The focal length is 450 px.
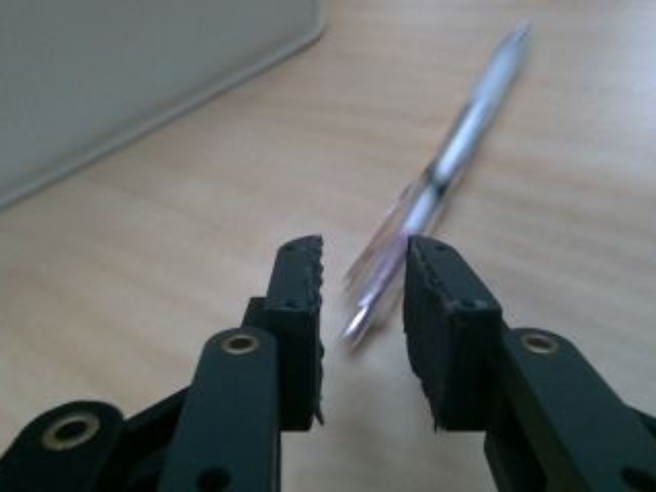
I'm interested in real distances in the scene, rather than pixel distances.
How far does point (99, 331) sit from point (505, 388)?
0.135 metres

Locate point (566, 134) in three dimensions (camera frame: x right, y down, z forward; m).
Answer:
(0.082, -0.038, 0.153)

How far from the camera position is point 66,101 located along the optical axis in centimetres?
17.6

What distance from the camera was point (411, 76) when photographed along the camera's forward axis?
0.616 feet

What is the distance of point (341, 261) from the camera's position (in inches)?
5.70

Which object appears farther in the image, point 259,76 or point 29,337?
point 259,76

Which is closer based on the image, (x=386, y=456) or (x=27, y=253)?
(x=386, y=456)

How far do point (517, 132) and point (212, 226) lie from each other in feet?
0.380

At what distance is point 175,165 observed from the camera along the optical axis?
0.191 meters

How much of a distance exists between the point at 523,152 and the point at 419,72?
0.062 metres

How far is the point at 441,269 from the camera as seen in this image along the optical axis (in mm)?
81

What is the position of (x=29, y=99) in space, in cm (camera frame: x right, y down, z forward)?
(-11.4, -5.6, 16.8)

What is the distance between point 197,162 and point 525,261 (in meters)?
0.133

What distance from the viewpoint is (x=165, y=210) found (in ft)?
0.579

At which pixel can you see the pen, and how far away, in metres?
(447, 171), 0.155 metres

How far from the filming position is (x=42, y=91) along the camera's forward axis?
0.169 metres

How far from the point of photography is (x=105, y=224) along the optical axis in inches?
7.10

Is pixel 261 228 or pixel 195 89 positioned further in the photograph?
pixel 195 89
